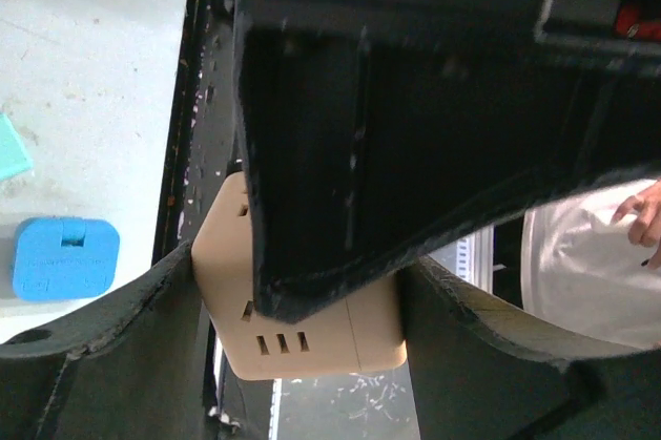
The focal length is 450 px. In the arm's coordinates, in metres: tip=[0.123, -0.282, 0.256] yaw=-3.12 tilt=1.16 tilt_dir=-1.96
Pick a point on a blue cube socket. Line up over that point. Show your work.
Blue cube socket: pixel (66, 246)
Where the gripper would land: (90, 251)
Error right in the picture ≈ -0.015 m
Error up in the picture ≈ 0.004 m
Picture right, in the arm's axes = (cos(yaw), sin(yaw)) = (cos(-3.12), sin(-3.12)) = (-1.000, -0.022)
Picture up, in the arm's axes = (-sin(yaw), cos(yaw)) = (0.022, -1.000)
Move = error right × picture right + error up × picture up = -0.015 × (-1.000, -0.022) + 0.004 × (0.022, -1.000) = (0.015, -0.004) m
Target = tip + move = (0.123, -0.282) + (0.015, -0.004) = (0.138, -0.286) m
Length of the move = √(0.015² + (-0.004)²) = 0.016 m
Lined up already (within 0.02 m)? 0.016 < 0.02, so yes
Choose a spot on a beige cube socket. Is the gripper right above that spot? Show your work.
Beige cube socket: pixel (345, 340)
Where the gripper would land: (90, 251)
Error right in the picture ≈ 0.000 m
Error up in the picture ≈ -0.025 m
Picture right, in the arm's axes = (cos(yaw), sin(yaw)) = (cos(-3.12), sin(-3.12)) = (-1.000, -0.022)
Picture up, in the arm's axes = (-sin(yaw), cos(yaw)) = (0.022, -1.000)
Move = error right × picture right + error up × picture up = 0.000 × (-1.000, -0.022) + (-0.025) × (0.022, -1.000) = (-0.001, 0.025) m
Target = tip + move = (0.123, -0.282) + (-0.001, 0.025) = (0.122, -0.257) m
Length of the move = √((-0.001)² + 0.025²) = 0.025 m
Lined up (within 0.02 m)? 0.025 ≥ 0.02, so no
